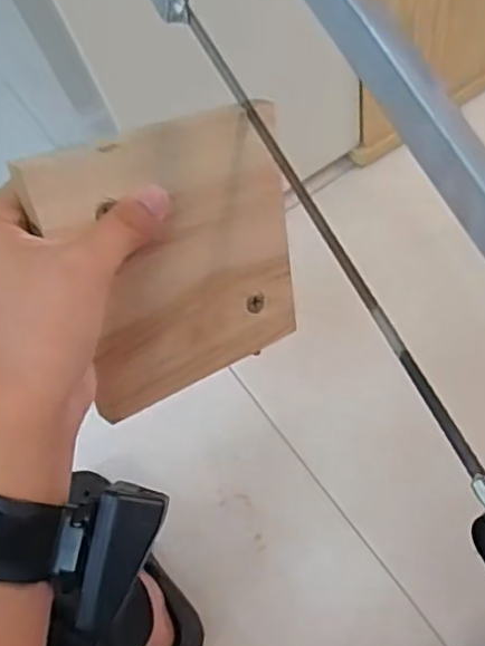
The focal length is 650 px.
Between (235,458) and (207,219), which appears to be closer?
(207,219)

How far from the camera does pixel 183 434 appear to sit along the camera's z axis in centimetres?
90.3

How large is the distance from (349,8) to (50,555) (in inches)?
10.18

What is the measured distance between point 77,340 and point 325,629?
56.6cm

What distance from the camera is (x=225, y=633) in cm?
73.0

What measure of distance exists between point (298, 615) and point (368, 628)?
8.6cm

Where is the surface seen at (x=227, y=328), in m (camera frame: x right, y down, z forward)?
(-0.007, 0.008, 0.411)

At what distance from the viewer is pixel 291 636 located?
72.4cm

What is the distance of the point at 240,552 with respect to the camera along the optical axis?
30.28 inches

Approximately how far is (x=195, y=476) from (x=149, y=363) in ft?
1.798

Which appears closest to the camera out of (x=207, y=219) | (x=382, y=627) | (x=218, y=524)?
(x=207, y=219)

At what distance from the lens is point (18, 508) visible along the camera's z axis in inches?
11.71

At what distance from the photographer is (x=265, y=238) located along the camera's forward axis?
0.405 metres

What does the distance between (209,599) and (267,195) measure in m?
0.542

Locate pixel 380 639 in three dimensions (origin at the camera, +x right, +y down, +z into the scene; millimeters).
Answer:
(161, 381, 705)

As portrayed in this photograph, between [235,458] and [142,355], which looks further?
[235,458]

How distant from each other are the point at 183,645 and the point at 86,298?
21.13 inches

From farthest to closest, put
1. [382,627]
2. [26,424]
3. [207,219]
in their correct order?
[382,627] > [207,219] > [26,424]

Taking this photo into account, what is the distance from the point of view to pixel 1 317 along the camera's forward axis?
317mm

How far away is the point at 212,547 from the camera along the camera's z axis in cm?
77.9

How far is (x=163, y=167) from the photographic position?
1.168ft

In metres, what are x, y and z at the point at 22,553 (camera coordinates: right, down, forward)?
(-0.096, 0.105, 0.295)
